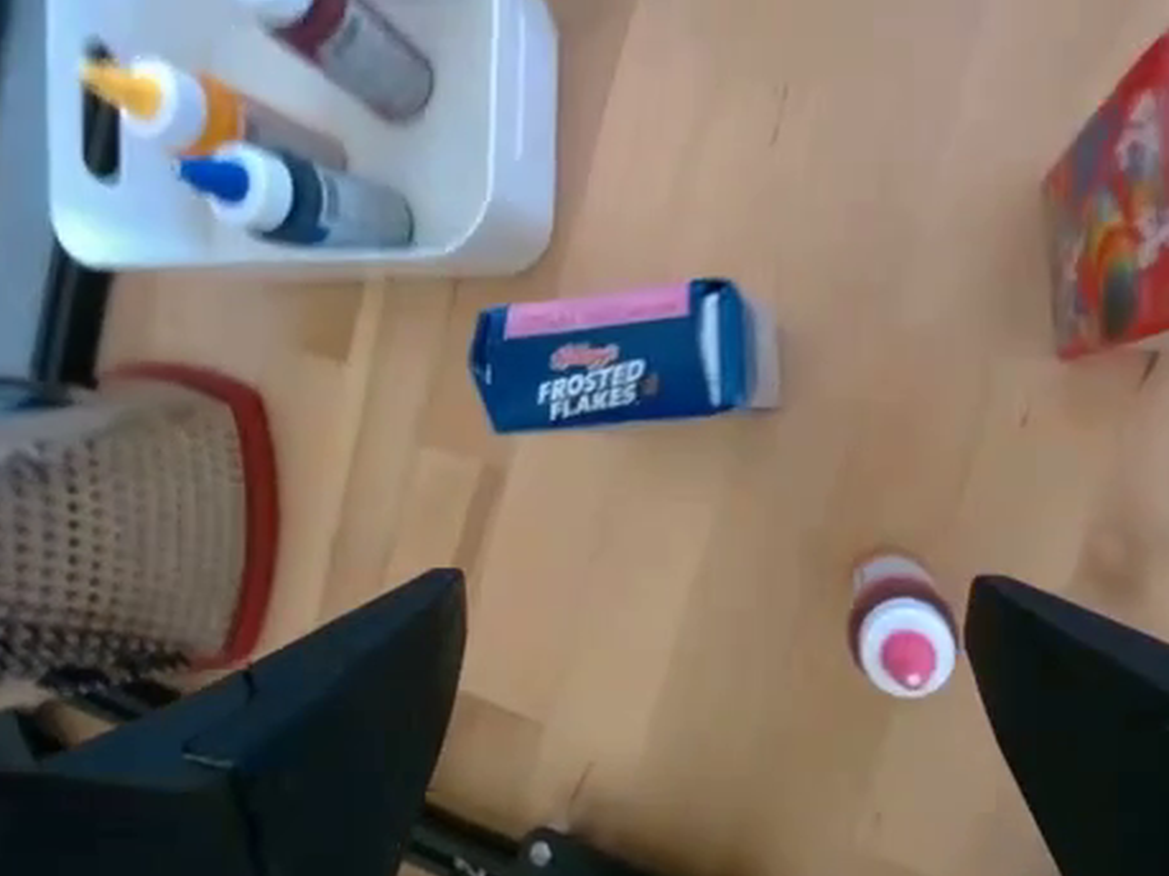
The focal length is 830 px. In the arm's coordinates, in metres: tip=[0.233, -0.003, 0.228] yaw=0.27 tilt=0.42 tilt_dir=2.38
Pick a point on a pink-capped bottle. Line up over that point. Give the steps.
Pink-capped bottle: pixel (900, 630)
Going straight down, the gripper lands at: (792, 514)
Gap right in the picture ≈ 0.035 m
Gap up in the picture ≈ -0.030 m
Picture right, in the arm's axes = (cos(yaw), sin(yaw)) = (cos(0.27), sin(0.27)) = (0.964, 0.267)
Picture up, in the arm's axes = (-sin(yaw), cos(yaw)) = (-0.267, 0.964)
Move = gap right × picture right + gap up × picture up = 0.035 × (0.964, 0.267) + (-0.030) × (-0.267, 0.964) = (0.042, -0.020) m
Target = tip + move = (0.233, -0.003) + (0.042, -0.020) = (0.275, -0.023) m
Length of the move = √(0.042² + (-0.020)²) = 0.047 m
Lined up before moving (within 0.02 m)? 0.047 ≥ 0.02, so no
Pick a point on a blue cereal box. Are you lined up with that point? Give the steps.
Blue cereal box: pixel (615, 355)
Going straight down, the gripper lands at: (792, 514)
Gap right in the picture ≈ -0.042 m
Gap up in the picture ≈ 0.050 m
Picture right, in the arm's axes = (cos(yaw), sin(yaw)) = (cos(0.27), sin(0.27)) = (0.964, 0.267)
Picture up, in the arm's axes = (-sin(yaw), cos(yaw)) = (-0.267, 0.964)
Move = gap right × picture right + gap up × picture up = -0.042 × (0.964, 0.267) + 0.050 × (-0.267, 0.964) = (-0.054, 0.037) m
Target = tip + move = (0.233, -0.003) + (-0.054, 0.037) = (0.179, 0.034) m
Length of the move = √((-0.054)² + 0.037²) = 0.065 m
Lined up (within 0.02 m)? 0.065 ≥ 0.02, so no
